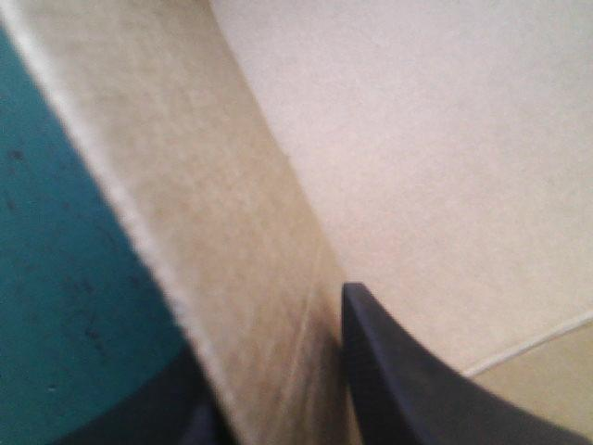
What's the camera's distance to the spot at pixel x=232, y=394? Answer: Around 0.073 m
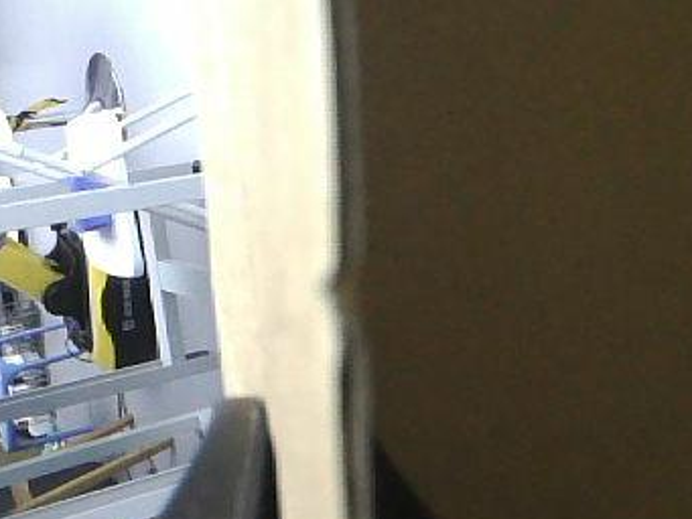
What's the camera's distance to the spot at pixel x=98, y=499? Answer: Around 1.818 m
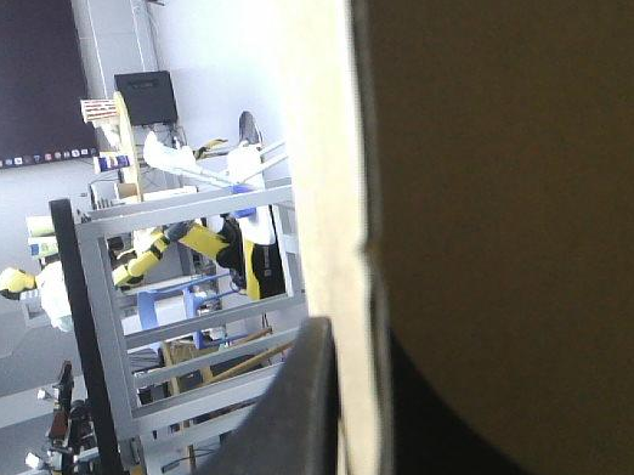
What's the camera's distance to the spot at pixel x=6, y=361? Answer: Around 4.093 m
